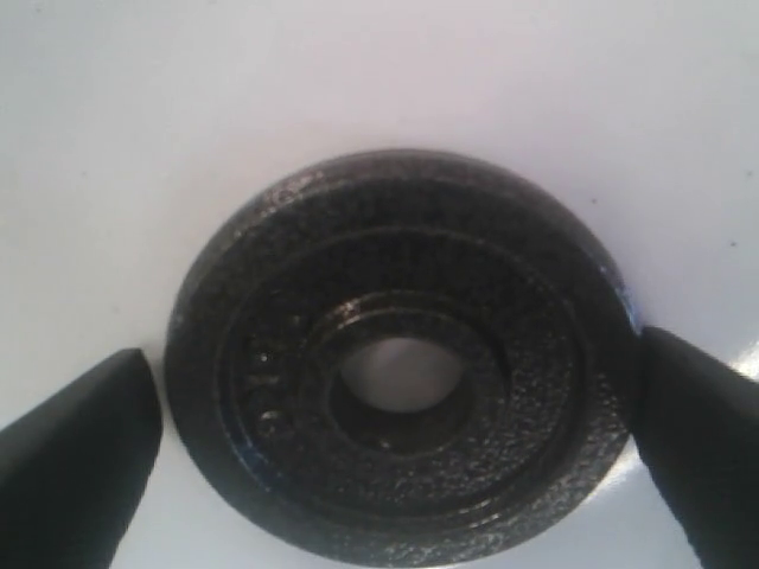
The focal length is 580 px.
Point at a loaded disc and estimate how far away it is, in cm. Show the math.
Pixel: (431, 261)
Endpoints: (166, 358), (635, 358)
Span in pixels = 635 - 166 = 469 px
Real span ~ 8.4 cm
Depth = focal length * real span / span in pixels = 580 * 8.4 / 469 = 10.4 cm
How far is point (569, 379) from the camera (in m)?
0.11
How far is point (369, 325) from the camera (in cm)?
10.2
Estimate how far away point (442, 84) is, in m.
0.11
